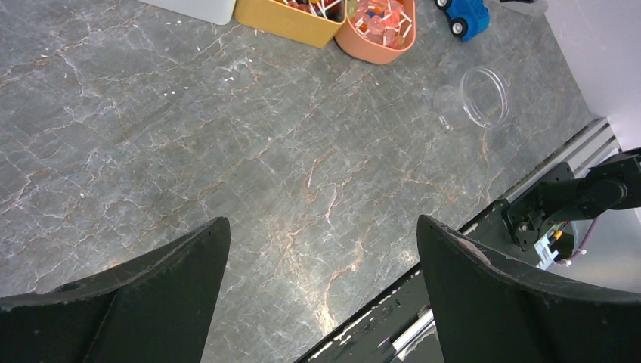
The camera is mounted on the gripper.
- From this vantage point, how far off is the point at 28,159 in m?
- 0.261 meters
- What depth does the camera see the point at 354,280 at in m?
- 0.365 meters
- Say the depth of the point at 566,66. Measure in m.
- 0.639 meters
